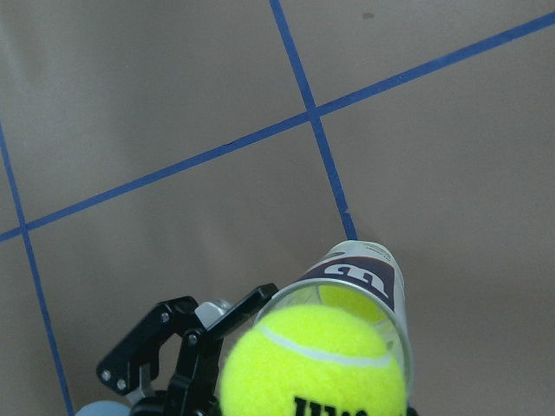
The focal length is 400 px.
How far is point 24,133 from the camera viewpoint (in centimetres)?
51.7

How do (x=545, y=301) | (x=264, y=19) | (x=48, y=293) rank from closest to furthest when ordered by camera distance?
1. (x=545, y=301)
2. (x=264, y=19)
3. (x=48, y=293)

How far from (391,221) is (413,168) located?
0.053 m

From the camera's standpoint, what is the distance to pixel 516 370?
13.76 inches

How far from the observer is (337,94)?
393mm

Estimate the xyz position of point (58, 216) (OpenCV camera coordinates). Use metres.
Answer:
(-0.275, 0.012, 0.502)

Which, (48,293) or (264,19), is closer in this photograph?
(264,19)

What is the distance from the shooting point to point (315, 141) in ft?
1.316

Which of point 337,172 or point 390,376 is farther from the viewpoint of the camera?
point 337,172

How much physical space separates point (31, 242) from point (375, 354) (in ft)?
1.780

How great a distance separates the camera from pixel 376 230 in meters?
0.384

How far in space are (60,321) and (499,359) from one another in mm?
495

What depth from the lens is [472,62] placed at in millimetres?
356

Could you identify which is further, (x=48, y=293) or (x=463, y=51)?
(x=48, y=293)

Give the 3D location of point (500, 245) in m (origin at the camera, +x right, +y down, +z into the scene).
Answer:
(0.196, 0.035, 0.352)

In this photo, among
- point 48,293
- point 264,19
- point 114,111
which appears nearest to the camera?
point 264,19

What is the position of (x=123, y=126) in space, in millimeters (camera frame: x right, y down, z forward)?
(-181, -95, 471)

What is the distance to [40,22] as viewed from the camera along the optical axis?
506mm

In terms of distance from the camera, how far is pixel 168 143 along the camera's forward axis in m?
0.452

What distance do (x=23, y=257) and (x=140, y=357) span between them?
40.1 cm

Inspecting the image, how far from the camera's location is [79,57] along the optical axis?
0.488 m

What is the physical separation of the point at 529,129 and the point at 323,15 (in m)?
0.217

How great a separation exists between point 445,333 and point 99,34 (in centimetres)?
50.2
